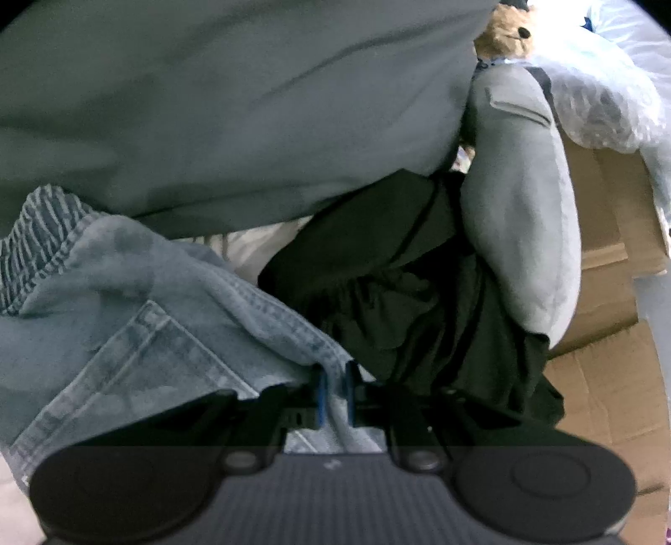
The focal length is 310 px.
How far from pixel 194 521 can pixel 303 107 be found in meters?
0.187

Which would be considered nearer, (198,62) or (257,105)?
(198,62)

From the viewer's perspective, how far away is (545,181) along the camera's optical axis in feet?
0.573

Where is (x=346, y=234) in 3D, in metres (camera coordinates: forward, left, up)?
(0.210, -0.008, 0.037)

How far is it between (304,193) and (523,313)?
0.184 meters

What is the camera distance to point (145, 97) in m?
0.117

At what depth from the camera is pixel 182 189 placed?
0.556 ft

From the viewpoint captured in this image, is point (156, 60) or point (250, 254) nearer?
point (156, 60)

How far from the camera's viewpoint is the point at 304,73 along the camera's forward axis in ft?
0.468

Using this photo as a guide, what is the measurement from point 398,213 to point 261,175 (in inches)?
3.84

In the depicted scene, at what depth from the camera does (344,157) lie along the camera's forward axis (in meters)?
0.193

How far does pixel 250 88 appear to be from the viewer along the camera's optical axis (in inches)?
5.43

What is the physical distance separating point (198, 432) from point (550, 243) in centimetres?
22.6

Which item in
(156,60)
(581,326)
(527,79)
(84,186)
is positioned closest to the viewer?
(156,60)

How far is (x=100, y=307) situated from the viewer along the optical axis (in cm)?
13.8

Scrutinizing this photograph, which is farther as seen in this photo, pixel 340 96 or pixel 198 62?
pixel 340 96

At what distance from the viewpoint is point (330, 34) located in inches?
5.00

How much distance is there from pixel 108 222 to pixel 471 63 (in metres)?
0.264

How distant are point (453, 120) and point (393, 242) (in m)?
0.109

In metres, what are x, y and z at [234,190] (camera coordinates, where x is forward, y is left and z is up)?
(0.185, 0.064, 0.062)

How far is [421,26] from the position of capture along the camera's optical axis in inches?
5.28

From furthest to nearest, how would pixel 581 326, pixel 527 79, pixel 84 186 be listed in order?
1. pixel 581 326
2. pixel 527 79
3. pixel 84 186

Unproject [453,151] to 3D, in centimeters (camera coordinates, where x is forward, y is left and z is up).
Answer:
(23.2, -9.9, 11.5)
